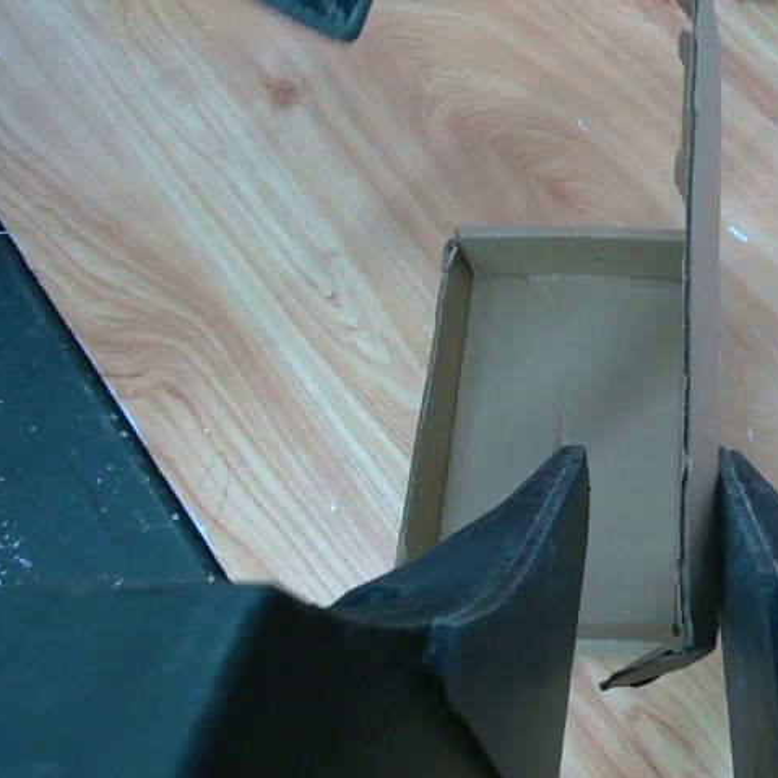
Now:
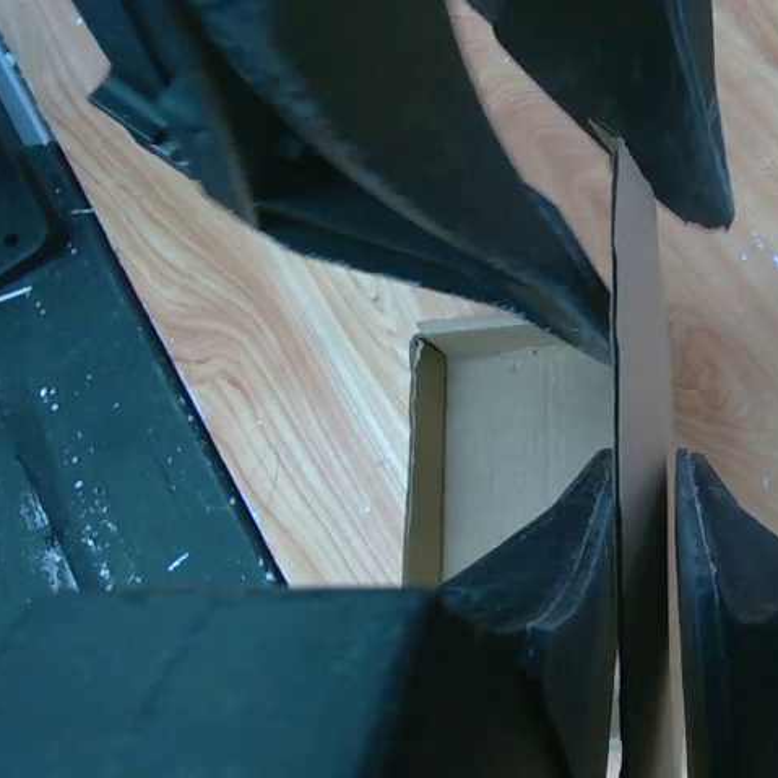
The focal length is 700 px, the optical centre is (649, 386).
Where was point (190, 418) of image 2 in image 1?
[124, 434]
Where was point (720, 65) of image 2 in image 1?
[659, 68]
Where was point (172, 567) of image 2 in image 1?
hidden
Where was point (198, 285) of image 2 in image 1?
[132, 297]
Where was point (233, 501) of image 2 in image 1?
[175, 516]
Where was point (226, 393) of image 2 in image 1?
[166, 405]
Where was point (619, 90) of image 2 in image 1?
moved
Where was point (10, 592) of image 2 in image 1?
out of view
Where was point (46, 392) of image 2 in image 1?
out of view
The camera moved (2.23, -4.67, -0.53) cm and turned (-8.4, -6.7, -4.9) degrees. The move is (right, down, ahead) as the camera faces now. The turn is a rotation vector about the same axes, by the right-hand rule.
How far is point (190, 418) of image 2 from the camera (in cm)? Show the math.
In image 1: (124, 434)
Lens distortion: small
Corrected for the turn = (124, 434) rotated by (8.4, 6.7, 4.9) degrees = (242, 293)
Parallax in y = 293 - 418 = -125 px
Pixels from centre = 293 - 386 = -93 px
Depth = (focal length * move down - pixels from centre * move ahead) / parallax = (700 * (-4.67) - (-93) * (-0.53)) / (-125) = (-3269 - 49.29) / (-125) = -3318.29 / (-125) = 26.5 cm
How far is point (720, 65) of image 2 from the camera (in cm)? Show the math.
In image 1: (659, 68)
Lens distortion: small
Corrected for the turn = (659, 68) rotated by (8.4, 6.7, 4.9) degrees = (780, -64)
Parallax in y = -64 - 65 = -129 px
Pixels from centre = -64 - 386 = -450 px
Depth = (focal length * move down - pixels from centre * move ahead) / parallax = (700 * (-4.67) - (-450) * (-0.53)) / (-129) = (-3269 - 238.5) / (-129) = -3507.5 / (-129) = 27.2 cm
